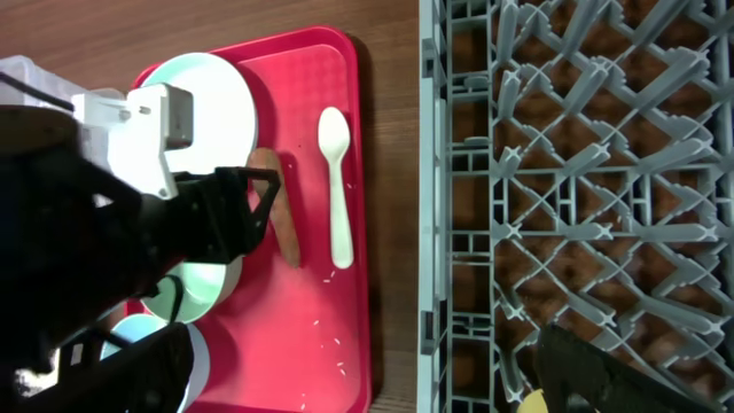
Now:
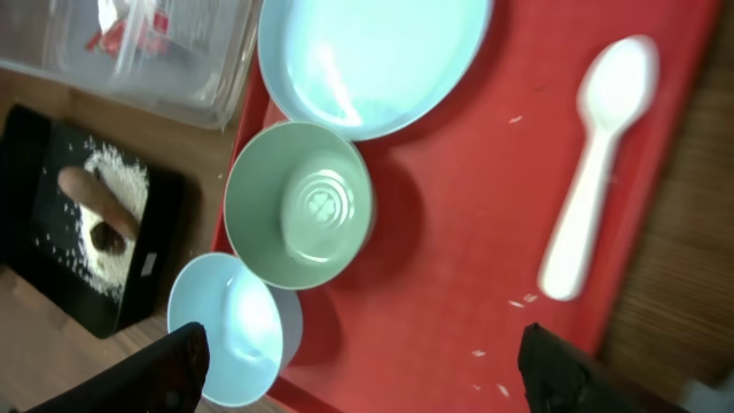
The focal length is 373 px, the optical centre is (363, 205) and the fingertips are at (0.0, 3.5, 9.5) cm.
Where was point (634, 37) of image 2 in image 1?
[329, 108]
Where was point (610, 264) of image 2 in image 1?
[358, 236]
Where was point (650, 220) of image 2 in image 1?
[375, 203]
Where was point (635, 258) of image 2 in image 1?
[374, 228]
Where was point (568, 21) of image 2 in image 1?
[300, 105]
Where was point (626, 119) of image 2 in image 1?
[343, 152]
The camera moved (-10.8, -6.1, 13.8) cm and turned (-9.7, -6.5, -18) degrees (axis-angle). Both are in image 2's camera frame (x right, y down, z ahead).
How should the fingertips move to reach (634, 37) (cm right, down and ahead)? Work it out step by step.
Match in image 1: (329, 108)
Lens distortion: small
Corrected for the turn = (329, 108) rotated by (9.7, 6.5, 18) degrees = (414, 38)
Parallax in x = 414 - 634 = -220 px
Pixels from centre = 414 - 363 = 51 px
Depth = (focal length * move right - pixels from centre * move ahead) / parallax = (373 * (-10.8) - 51 * 13.8) / (-220) = (-4028.4 - 703.8) / (-220) = -4732.2 / (-220) = 21.5 cm
Right of the camera ≈ 15.9 cm
Down from the camera ≈ -9.8 cm
From the fingertips = (right, down, depth) - fingertips = (15.9, -9.8, 21.5) - (0.0, 3.5, 9.5) = (15.9, -13.3, 12.0) cm
If I closed now, would that point be between the fingertips? no
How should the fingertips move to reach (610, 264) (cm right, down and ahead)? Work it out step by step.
Match in image 1: (358, 236)
Lens distortion: small
Corrected for the turn = (358, 236) rotated by (9.7, 6.5, 18) degrees = (400, 177)
Parallax in x = 400 - 610 = -210 px
Pixels from centre = 400 - 363 = 37 px
Depth = (focal length * move right - pixels from centre * move ahead) / parallax = (373 * (-10.8) - 37 * 13.8) / (-210) = (-4028.4 - 510.6) / (-210) = -4539 / (-210) = 21.6 cm
Right of the camera ≈ 14.5 cm
Down from the camera ≈ 3.5 cm
From the fingertips = (right, down, depth) - fingertips = (14.5, 3.5, 21.6) - (0.0, 3.5, 9.5) = (14.5, 0.0, 12.1) cm
If I closed now, would that point be between the fingertips? no
